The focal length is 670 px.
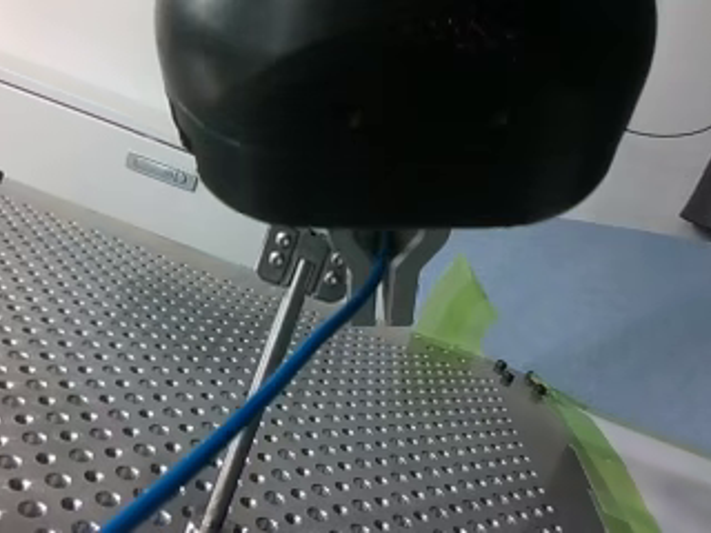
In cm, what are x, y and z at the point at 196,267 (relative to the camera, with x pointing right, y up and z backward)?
(-13.6, -0.1, -57.5)

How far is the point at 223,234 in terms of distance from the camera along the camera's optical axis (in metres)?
1.088

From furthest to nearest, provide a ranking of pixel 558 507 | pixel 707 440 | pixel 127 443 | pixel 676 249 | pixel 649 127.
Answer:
pixel 649 127, pixel 676 249, pixel 707 440, pixel 558 507, pixel 127 443

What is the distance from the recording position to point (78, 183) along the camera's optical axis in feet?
3.553

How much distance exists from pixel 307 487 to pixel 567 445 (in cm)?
26.0

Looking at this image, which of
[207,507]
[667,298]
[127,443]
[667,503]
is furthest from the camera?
[667,298]

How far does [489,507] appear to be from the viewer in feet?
1.175

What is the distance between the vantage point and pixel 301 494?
30.4 cm

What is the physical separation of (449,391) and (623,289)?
548 mm

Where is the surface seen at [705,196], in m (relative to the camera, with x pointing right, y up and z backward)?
(0.605, 0.121, -1.205)

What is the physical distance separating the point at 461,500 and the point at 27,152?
0.978 metres

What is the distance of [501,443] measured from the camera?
1.481ft

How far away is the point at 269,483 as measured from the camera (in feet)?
0.986

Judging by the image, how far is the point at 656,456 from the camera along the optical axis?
570 millimetres

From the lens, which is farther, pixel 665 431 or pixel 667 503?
pixel 665 431

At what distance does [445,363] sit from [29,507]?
40.0 centimetres

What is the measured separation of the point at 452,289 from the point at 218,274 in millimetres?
221

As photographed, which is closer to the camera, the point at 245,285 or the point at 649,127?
the point at 245,285

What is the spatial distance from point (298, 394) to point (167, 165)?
0.750 m

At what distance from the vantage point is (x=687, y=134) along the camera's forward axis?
1212mm

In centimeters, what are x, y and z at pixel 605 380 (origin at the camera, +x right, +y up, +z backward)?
(30.1, -13.9, -82.7)

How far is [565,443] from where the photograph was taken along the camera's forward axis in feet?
1.648

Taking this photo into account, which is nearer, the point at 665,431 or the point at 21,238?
the point at 21,238
